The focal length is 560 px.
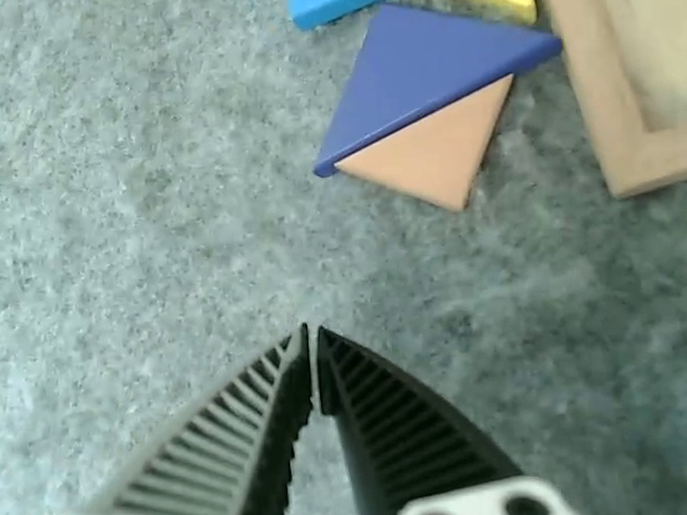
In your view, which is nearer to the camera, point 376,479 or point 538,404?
point 376,479

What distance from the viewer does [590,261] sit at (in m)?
0.126

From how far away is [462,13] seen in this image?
0.144 meters

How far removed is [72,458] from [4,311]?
5.9cm

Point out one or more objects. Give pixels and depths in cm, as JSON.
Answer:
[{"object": "dark blue triangle", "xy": [425, 77], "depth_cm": 13.7}, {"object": "peach triangle", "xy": [431, 151], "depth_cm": 13.6}]

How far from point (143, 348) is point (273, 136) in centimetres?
7.7

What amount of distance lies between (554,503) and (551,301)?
0.213ft

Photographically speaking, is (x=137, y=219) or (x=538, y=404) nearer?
(x=538, y=404)

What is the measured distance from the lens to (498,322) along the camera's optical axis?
133 mm

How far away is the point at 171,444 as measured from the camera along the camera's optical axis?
0.296ft

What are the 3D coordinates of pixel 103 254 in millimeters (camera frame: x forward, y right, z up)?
(186, -78, 1)

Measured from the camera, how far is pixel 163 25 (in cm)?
18.5

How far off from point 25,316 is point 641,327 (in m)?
0.192

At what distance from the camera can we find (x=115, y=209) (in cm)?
18.6

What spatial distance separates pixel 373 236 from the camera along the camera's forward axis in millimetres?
148

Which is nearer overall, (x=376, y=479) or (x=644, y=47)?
(x=376, y=479)

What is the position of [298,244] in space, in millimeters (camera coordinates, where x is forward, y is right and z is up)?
(157, -13, 4)

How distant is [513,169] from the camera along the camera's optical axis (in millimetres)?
135
